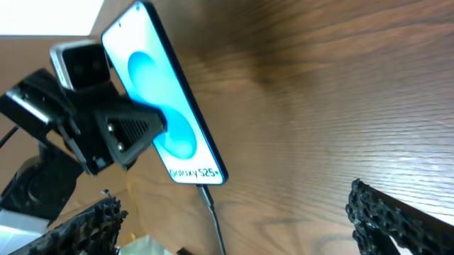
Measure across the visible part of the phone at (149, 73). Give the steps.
True size ≈ 15.5 cm
Edge pixels: (122, 13), (198, 183)
Size in pixels = √((198 - 122)² + (183 - 13)²) = 186 px
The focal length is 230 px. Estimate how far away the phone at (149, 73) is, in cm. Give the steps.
Distance = focal length · true size / size in pixels = 230 · 15.5 / 186 = 19.2 cm
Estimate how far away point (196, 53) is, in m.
0.383
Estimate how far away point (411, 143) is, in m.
0.189
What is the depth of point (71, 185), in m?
0.278
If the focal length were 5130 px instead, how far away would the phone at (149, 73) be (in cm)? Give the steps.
Distance = focal length · true size / size in pixels = 5130 · 15.5 / 186 = 427.5 cm
